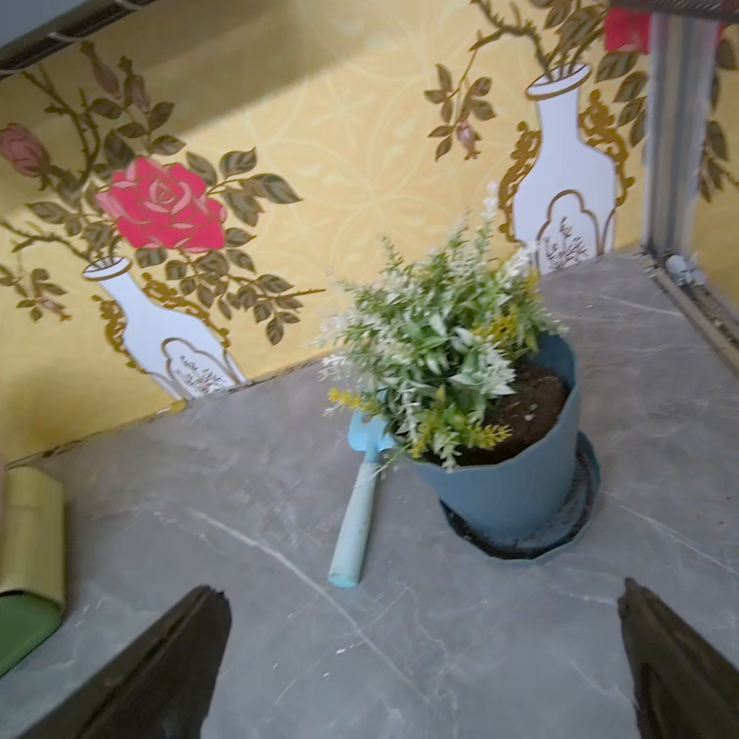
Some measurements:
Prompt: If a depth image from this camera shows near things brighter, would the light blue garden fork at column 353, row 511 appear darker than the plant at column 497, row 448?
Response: yes

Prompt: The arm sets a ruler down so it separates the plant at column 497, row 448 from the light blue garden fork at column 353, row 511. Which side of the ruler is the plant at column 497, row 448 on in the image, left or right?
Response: right

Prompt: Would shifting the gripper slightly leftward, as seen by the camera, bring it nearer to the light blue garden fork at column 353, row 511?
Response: yes

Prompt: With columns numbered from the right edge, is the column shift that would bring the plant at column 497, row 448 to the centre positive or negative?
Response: positive

